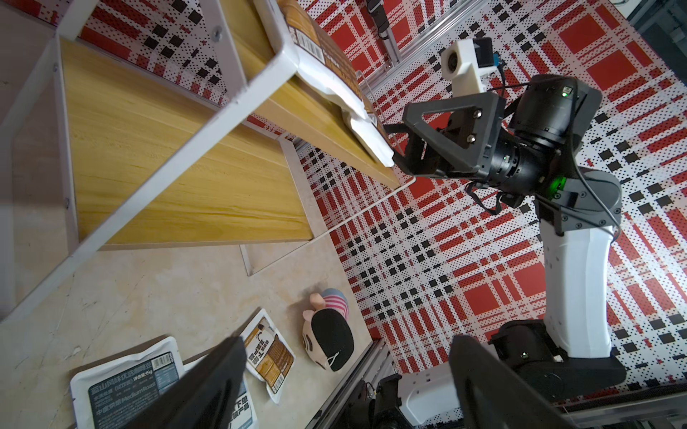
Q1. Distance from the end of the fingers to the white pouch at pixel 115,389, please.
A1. 31.6 centimeters

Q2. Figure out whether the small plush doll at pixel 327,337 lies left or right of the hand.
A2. left

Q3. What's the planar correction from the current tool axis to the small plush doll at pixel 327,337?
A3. 3.7 centimeters left, 33.2 centimeters down

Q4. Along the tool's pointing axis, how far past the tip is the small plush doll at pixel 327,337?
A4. 25.7 centimeters

